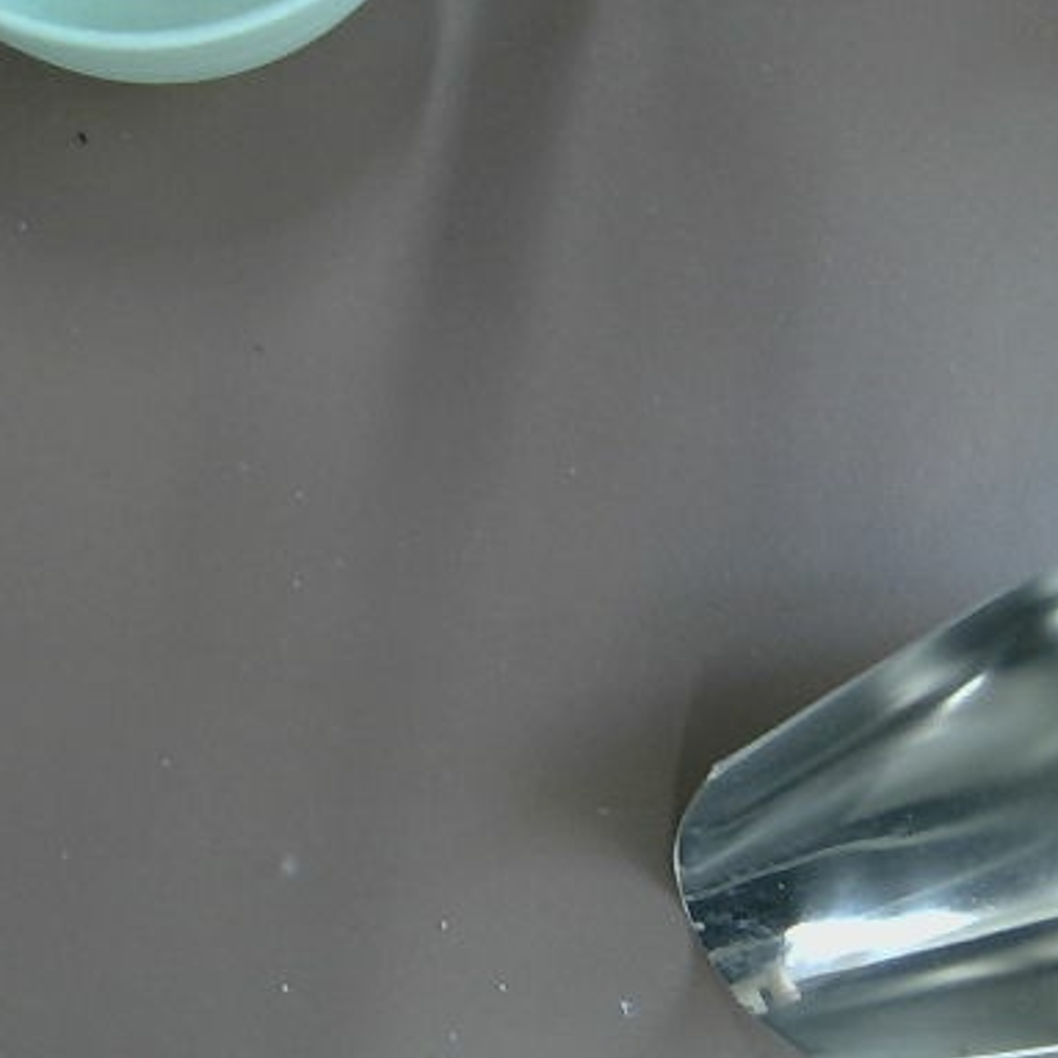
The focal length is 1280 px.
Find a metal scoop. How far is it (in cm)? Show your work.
Position in the image: (1028, 810)
Edge pixels: (974, 610), (1036, 1053)
Apparent span = √((1036 - 974)² + (1053 - 610)²) = 447 px
Physical span ≈ 9.3 cm
Depth = focal length × physical span / apparent span = 1280 × 9.3 / 447 = 26.6 cm
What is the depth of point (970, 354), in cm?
29.6
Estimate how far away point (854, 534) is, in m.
0.293
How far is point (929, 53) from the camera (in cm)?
30.1
